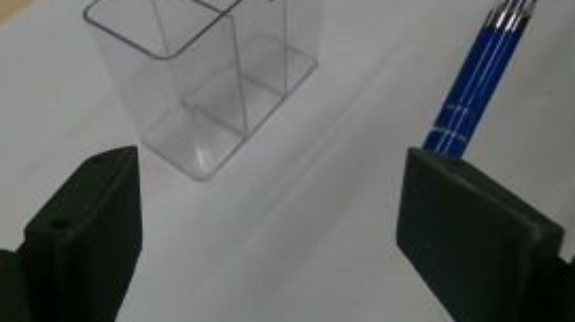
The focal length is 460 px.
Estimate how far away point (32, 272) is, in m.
0.073
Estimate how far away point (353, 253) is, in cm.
25.1
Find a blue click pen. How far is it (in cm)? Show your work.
Location: (455, 138)
Opposite edges: (483, 27), (516, 43)
Size in the image = √((516 - 483)² + (43 - 27)²) = 37 px
Actual size ≈ 1.1 cm
Distance from the camera = focal length · actual size / size in the image = 460 · 1.1 / 37 = 13.7 cm
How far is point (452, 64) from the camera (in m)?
0.315
